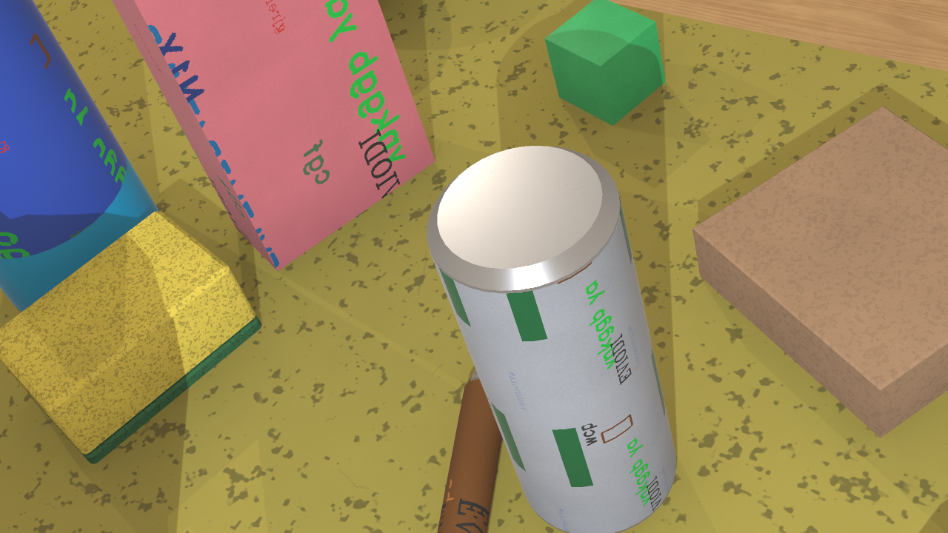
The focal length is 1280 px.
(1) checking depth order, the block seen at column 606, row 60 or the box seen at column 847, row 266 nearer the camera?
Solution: the box
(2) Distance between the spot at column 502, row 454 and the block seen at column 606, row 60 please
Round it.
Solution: About 7 inches, straight-line.
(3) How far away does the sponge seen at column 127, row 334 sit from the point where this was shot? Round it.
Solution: I'd say 19 inches.
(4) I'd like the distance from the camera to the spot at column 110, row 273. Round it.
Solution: 20 inches, roughly.
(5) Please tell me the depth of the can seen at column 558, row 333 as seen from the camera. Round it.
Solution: 13 inches from the camera.
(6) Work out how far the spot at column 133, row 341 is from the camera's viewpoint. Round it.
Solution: It's roughly 19 inches from the lens.
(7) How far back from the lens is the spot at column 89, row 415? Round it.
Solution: I'd estimate 19 inches.
